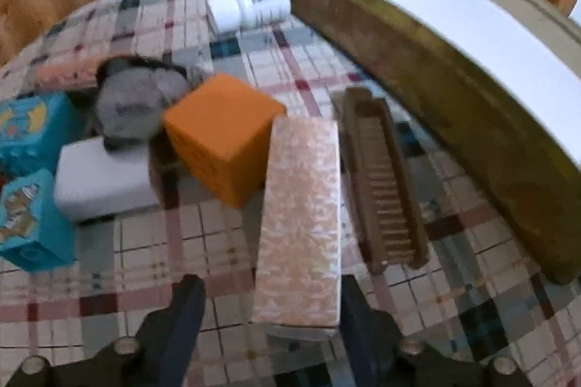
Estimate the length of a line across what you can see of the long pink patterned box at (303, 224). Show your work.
Actual span ≈ 2.5 cm
Opposite edges: (260, 222), (341, 227)
Span in pixels = √((341 − 260)² + (227 − 222)²) = 81 px
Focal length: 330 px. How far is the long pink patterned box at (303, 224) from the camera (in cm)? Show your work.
Distance = focal length × actual span ÷ span in pixels = 330 × 2.5 ÷ 81 = 10.2 cm
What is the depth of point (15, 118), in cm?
15.1
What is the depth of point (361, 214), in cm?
13.9
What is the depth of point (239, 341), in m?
0.122
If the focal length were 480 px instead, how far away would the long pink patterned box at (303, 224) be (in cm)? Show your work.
Distance = focal length × actual span ÷ span in pixels = 480 × 2.5 ÷ 81 = 14.8 cm
